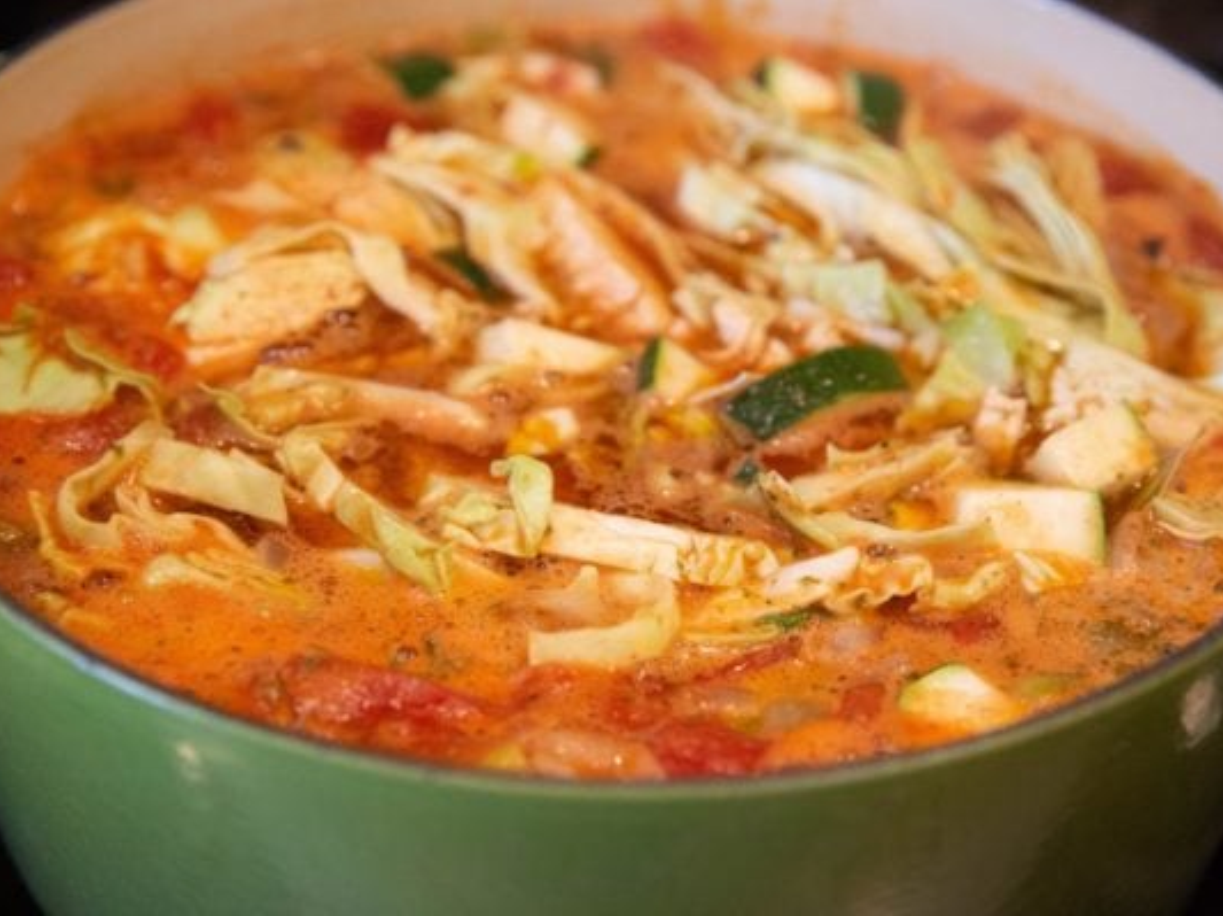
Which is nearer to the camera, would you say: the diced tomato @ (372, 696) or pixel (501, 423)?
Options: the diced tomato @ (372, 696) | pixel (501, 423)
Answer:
the diced tomato @ (372, 696)
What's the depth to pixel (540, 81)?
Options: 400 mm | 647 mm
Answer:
647 mm
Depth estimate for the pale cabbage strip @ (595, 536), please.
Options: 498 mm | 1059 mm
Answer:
498 mm
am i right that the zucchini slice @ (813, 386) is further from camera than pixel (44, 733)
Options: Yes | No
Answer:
Yes
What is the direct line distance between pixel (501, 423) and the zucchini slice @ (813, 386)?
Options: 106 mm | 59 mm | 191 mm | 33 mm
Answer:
59 mm
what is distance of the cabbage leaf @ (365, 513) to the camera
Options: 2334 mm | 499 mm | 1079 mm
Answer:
499 mm
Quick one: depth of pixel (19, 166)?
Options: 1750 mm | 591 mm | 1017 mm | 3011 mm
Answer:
591 mm
